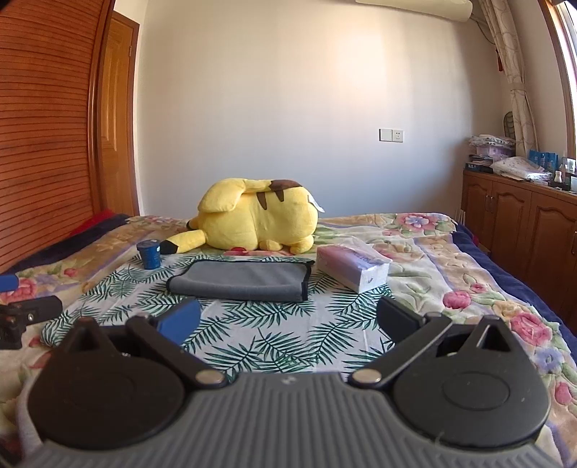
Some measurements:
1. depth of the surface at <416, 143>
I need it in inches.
61.2in
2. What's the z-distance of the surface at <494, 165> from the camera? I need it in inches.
46.7in
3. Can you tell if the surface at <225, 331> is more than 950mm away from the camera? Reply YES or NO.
NO
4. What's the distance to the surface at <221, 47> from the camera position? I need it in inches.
57.8in
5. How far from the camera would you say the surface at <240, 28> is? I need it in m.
1.415m
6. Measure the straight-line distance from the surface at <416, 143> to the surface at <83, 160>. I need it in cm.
184.3cm
